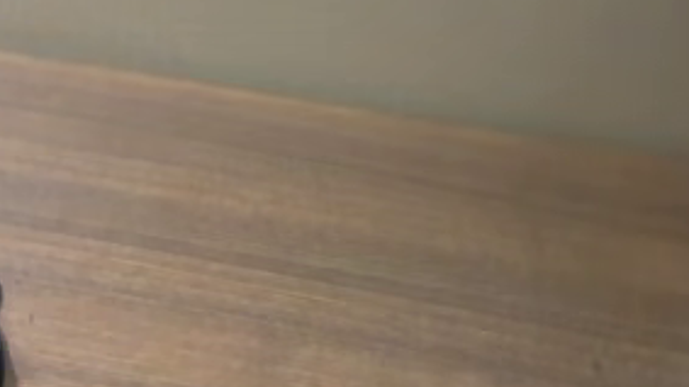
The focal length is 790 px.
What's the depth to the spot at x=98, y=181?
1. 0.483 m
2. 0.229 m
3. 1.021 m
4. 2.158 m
1.
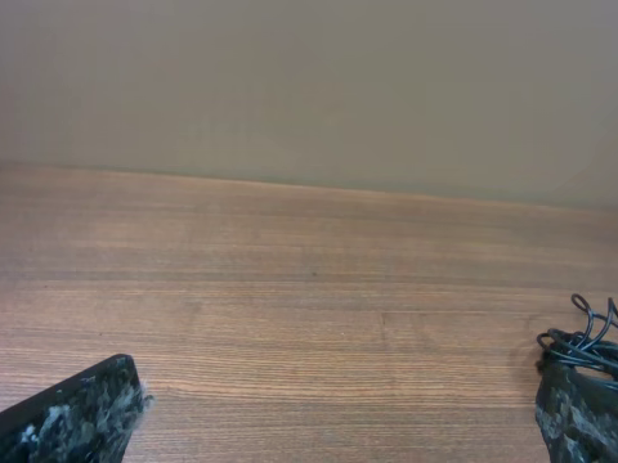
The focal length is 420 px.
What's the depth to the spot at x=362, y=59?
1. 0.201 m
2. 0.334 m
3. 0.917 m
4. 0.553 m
4.
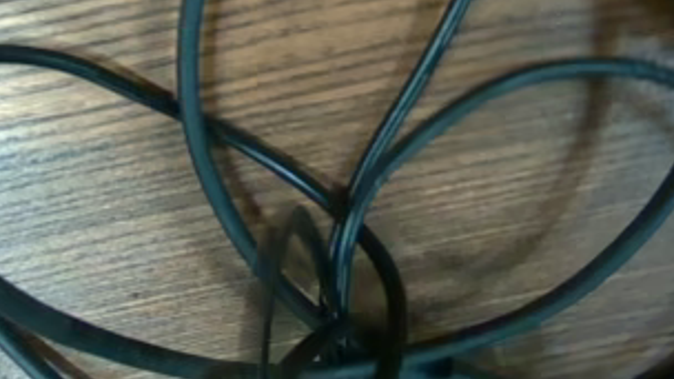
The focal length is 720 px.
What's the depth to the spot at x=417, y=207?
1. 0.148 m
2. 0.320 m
1.
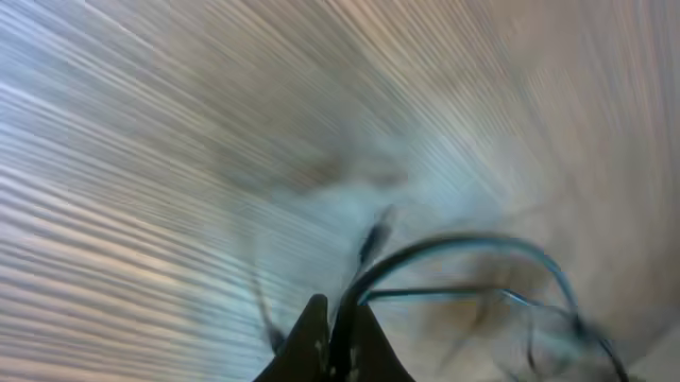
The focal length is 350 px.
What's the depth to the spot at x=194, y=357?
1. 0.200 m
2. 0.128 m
1.
